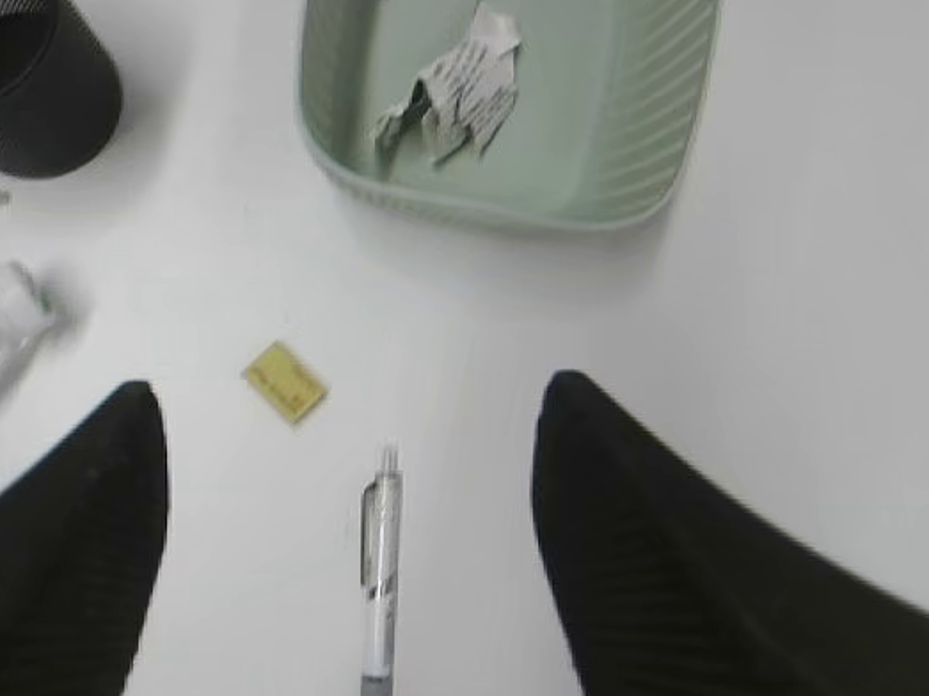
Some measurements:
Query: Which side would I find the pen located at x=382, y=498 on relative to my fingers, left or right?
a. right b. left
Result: a
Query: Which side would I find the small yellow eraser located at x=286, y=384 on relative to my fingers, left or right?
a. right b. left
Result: b
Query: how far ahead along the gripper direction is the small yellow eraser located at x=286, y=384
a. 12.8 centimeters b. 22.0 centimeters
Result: b
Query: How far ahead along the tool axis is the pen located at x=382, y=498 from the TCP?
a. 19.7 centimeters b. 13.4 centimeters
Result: a
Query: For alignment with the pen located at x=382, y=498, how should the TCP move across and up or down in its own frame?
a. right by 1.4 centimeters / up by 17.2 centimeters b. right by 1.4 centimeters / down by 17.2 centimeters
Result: b
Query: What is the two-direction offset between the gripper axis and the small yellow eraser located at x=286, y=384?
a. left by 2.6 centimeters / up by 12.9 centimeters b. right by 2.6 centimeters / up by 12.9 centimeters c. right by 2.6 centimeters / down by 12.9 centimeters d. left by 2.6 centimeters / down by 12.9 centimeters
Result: d
